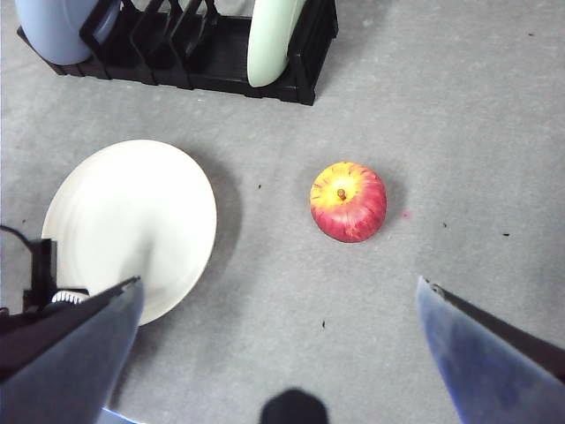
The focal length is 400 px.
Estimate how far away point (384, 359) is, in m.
0.344
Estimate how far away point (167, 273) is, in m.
0.421
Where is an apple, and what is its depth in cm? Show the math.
Location: (349, 201)
Opposite edges: (348, 162), (348, 242)
Size in the image = 242 - 162 = 80 px
Physical size ≈ 7.2 cm
Depth = focal length · physical size / size in the image = 400 · 7.2 / 80 = 36.0 cm
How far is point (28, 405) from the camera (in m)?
0.074
